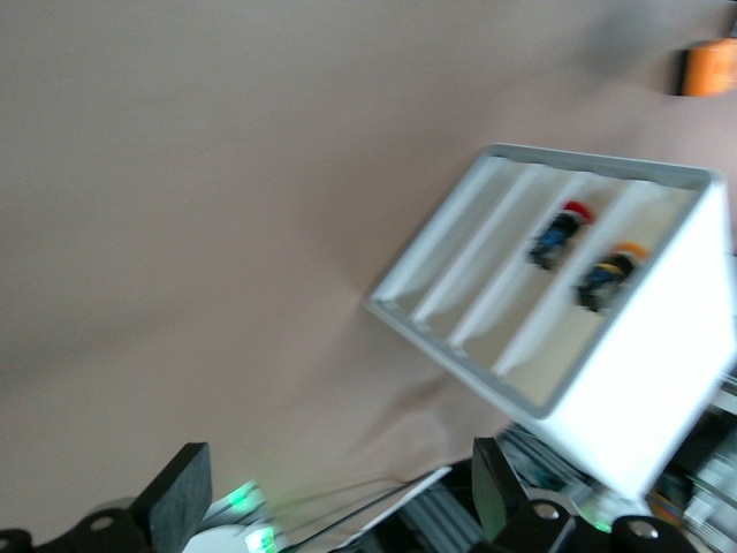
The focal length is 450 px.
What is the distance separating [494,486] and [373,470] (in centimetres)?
66.9

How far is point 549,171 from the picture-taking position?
0.541m

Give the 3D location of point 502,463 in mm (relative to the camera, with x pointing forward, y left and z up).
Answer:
(129, -38, -53)

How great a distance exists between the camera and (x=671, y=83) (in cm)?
79.9

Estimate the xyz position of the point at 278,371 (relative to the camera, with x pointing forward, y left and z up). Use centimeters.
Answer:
(56.4, 11.9, -11.4)

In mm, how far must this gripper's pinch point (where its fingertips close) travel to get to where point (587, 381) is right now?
308

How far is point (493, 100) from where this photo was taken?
0.595 m

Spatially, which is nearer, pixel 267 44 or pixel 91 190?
pixel 91 190

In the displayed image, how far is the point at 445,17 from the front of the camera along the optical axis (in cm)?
51.4

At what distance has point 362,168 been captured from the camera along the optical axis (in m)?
0.526

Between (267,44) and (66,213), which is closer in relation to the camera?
(66,213)

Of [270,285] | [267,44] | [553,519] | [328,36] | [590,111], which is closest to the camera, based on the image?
[553,519]

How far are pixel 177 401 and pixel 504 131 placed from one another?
1.799 ft

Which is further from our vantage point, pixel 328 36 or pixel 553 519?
pixel 328 36

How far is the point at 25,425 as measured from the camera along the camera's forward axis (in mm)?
430

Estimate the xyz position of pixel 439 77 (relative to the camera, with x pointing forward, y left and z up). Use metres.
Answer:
(0.538, -0.082, 0.246)

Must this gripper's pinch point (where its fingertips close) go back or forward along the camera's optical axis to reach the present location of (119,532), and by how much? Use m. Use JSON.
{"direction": "back", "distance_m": 0.064}

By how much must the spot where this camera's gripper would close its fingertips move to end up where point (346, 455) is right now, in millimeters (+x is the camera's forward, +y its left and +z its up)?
(522, 30, -206)

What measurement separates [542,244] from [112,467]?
0.534 metres

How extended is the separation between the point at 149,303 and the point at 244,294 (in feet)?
0.322

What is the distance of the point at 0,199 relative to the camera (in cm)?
36.1

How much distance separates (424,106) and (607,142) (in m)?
0.405

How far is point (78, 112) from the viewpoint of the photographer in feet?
1.203

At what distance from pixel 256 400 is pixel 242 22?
16.48 inches

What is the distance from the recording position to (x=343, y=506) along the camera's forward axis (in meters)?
0.726

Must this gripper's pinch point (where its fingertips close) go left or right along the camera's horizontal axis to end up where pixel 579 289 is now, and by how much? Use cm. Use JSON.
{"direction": "right", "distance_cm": 21.7}

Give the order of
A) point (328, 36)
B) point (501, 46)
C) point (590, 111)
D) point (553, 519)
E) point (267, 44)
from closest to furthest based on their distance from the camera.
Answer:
1. point (553, 519)
2. point (267, 44)
3. point (328, 36)
4. point (501, 46)
5. point (590, 111)
